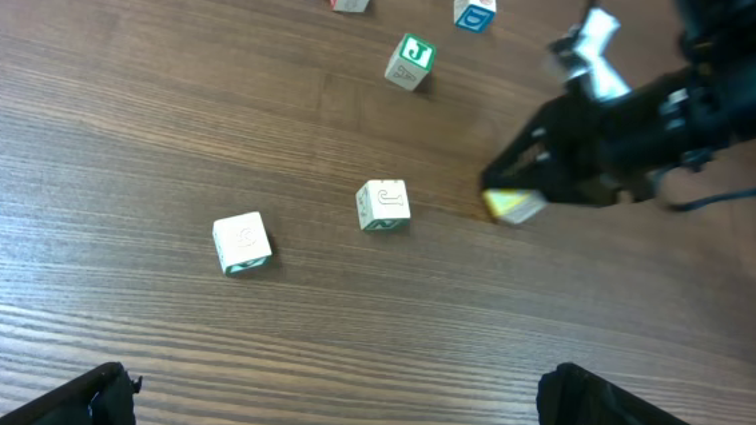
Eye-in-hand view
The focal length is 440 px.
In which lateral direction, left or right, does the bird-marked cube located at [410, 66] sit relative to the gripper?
Right.
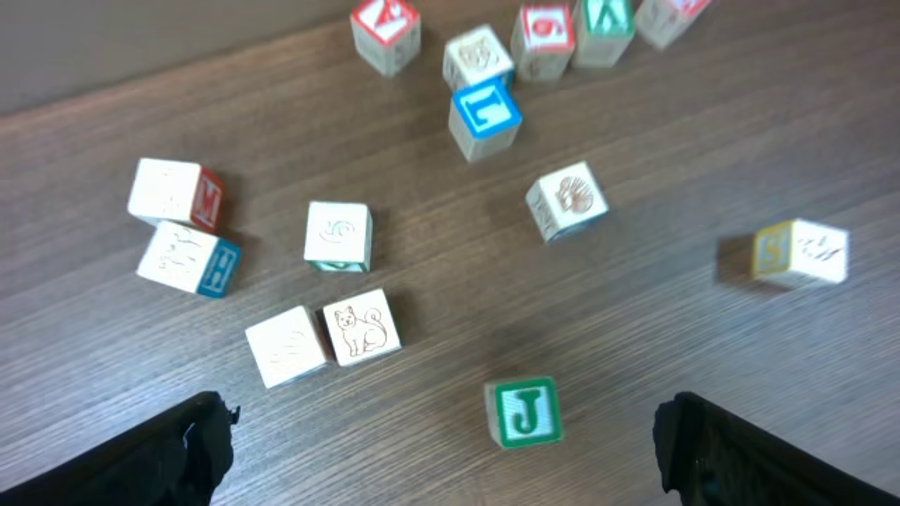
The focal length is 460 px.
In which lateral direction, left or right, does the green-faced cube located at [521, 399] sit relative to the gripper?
Right.
